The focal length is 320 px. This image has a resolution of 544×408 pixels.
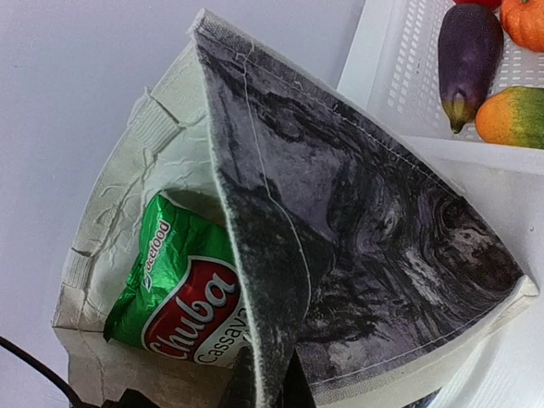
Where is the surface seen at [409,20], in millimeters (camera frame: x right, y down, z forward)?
(156, -206, 295)

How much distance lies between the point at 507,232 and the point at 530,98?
125 millimetres

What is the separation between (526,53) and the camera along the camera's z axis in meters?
0.244

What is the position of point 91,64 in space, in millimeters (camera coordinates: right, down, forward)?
(-219, -169, 317)

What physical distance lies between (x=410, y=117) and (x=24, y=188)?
1.469 ft

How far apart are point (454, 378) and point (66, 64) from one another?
1.784 ft

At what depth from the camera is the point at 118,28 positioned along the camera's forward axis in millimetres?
323

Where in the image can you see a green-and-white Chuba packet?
[177, 294]

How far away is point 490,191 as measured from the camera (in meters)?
0.268

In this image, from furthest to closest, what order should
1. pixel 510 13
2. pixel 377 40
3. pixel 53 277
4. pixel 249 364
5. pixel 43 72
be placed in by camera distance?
pixel 377 40 → pixel 53 277 → pixel 43 72 → pixel 510 13 → pixel 249 364

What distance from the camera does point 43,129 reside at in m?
0.303

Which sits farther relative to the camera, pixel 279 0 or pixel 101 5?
pixel 279 0

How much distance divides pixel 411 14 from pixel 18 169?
493 mm

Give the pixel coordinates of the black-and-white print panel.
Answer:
(394, 234)

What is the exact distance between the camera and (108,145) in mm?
349

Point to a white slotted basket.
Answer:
(394,77)

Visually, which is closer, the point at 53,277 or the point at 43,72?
the point at 43,72

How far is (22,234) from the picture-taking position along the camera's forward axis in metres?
0.307

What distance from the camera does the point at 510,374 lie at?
19.9 cm

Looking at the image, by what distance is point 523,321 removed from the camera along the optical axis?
20.8 centimetres
